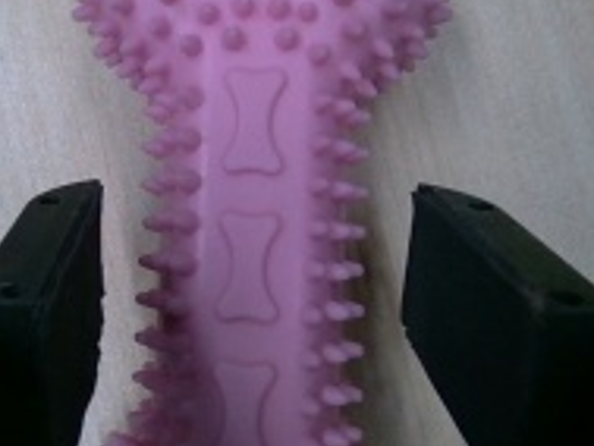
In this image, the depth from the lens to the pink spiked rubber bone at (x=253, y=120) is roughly 9.9 centimetres.
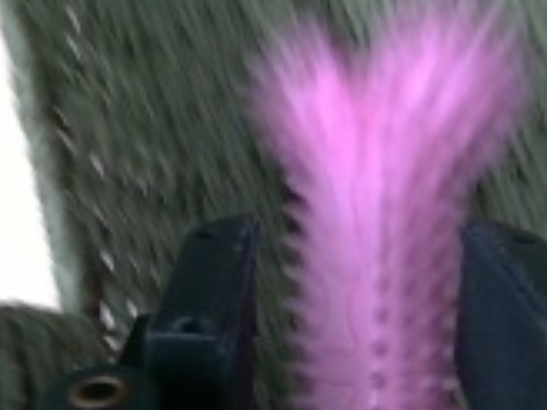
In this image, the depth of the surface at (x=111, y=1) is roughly 20.5 centimetres.
